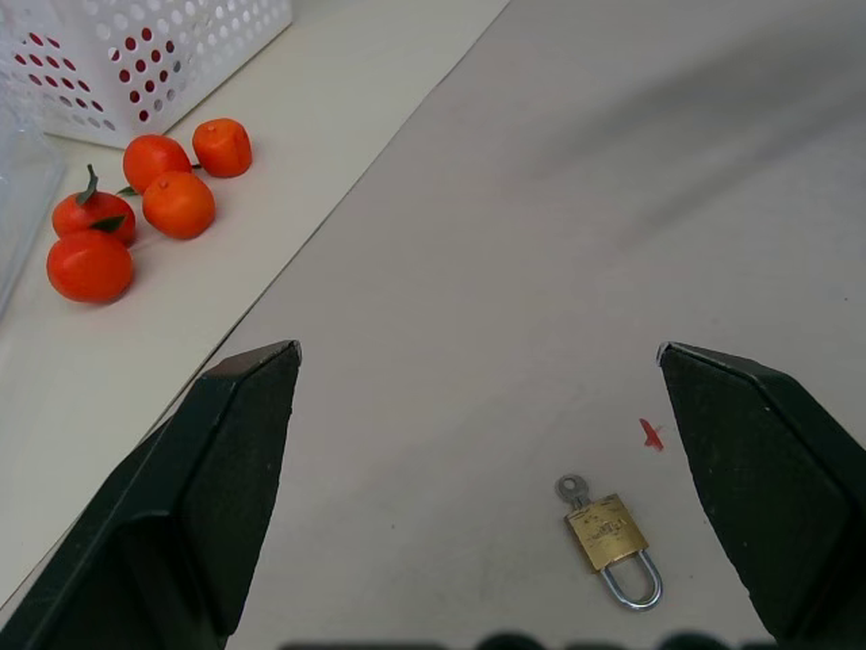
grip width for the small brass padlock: 22 mm.
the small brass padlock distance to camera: 199 mm.
